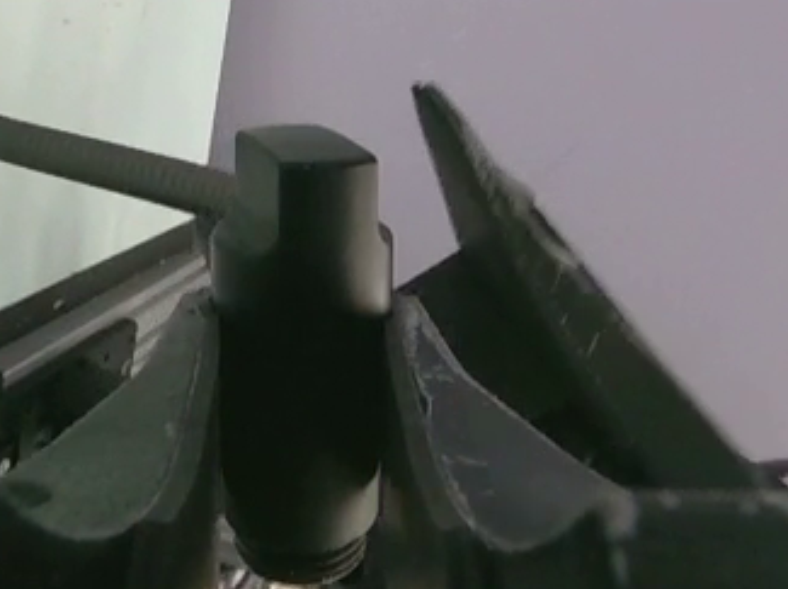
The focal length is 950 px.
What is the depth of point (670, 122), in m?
0.789
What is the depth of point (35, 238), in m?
0.557
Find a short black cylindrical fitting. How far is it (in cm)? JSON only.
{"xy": [299, 248], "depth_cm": 12.4}
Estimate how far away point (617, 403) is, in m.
0.217
